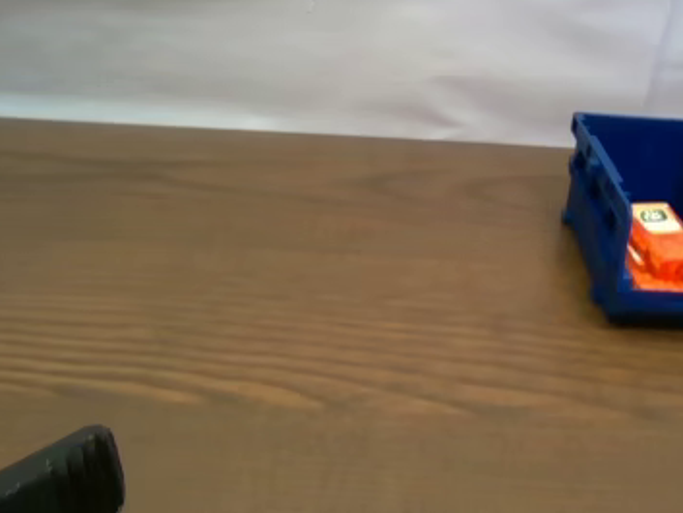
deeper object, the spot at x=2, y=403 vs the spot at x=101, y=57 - The spot at x=101, y=57.
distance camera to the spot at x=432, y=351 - 361 mm.
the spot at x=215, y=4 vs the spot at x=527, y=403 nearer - The spot at x=527, y=403.
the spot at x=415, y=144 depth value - 600 mm.
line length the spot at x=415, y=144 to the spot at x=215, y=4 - 218 mm.
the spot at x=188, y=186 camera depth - 530 mm.
